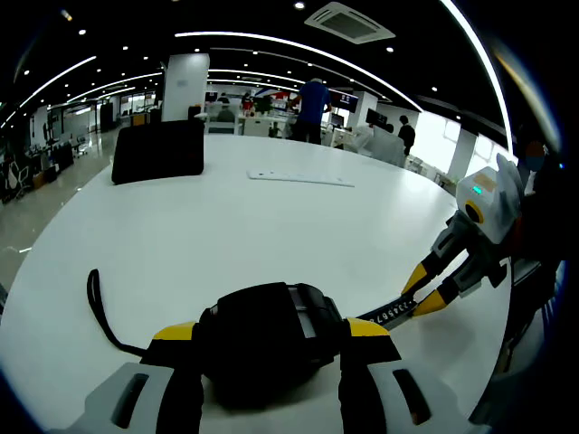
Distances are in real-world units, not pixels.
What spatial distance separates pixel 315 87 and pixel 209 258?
3.00 m

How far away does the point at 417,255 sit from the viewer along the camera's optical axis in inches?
11.22

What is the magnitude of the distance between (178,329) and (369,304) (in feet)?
0.62

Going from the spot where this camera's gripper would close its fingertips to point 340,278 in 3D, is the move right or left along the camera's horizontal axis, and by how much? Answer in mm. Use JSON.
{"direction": "right", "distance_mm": 69}

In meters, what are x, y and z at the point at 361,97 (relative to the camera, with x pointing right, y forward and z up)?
(2.872, 5.131, 4.687)

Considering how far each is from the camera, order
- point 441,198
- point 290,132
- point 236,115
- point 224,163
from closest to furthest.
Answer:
point 224,163, point 441,198, point 236,115, point 290,132

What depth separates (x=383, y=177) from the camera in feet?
2.32

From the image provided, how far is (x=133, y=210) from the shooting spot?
0.25 metres

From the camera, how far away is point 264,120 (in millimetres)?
2751

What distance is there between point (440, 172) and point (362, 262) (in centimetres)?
597.4

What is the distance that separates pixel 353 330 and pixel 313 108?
3.00 m

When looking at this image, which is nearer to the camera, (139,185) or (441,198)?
(139,185)

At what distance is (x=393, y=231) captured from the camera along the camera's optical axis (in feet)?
1.10

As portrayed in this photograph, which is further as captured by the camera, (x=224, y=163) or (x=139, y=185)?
(x=224, y=163)

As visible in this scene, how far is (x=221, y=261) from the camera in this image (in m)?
0.21

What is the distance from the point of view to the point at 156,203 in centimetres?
27.5

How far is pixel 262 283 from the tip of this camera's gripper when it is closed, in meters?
0.08

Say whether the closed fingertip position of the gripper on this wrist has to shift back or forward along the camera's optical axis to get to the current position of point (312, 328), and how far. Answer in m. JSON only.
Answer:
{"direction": "back", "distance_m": 0.042}

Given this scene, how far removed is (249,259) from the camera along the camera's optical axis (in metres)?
0.22

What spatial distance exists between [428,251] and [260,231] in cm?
33.2

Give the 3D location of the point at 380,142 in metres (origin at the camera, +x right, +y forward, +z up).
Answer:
(0.825, 1.305, 0.722)

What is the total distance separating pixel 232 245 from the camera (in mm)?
232

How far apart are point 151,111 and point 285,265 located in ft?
20.49

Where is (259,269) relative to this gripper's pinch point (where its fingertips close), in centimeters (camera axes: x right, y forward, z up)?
(-2.6, 9.2, 1.5)

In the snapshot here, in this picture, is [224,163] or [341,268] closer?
[341,268]

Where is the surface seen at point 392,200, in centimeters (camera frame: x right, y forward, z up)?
(33.2, 49.5, 8.9)

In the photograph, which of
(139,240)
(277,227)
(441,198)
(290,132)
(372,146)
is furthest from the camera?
(290,132)
